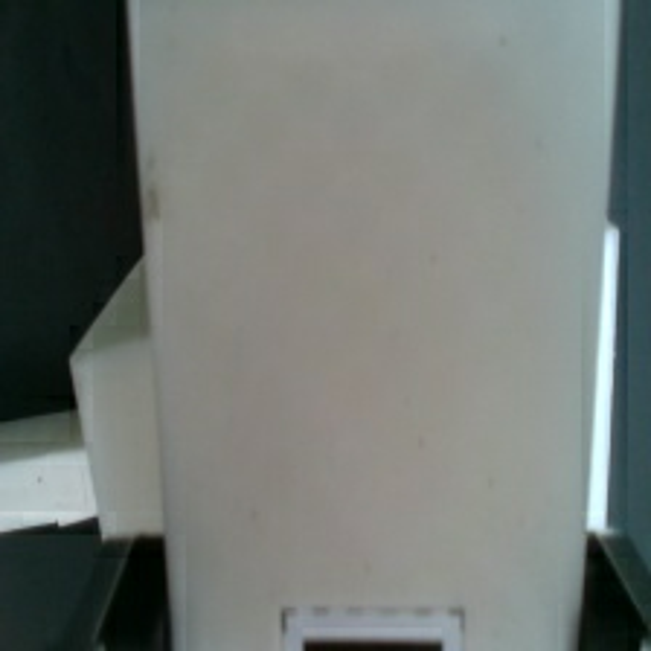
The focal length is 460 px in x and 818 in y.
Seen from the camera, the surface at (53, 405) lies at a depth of 24.4 centimeters.
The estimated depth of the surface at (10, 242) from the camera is 22.7 centimeters.
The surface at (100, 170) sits 22.3 centimeters from the camera.
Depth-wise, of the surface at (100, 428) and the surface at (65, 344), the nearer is the surface at (100, 428).
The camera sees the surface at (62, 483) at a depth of 23.8 centimeters.
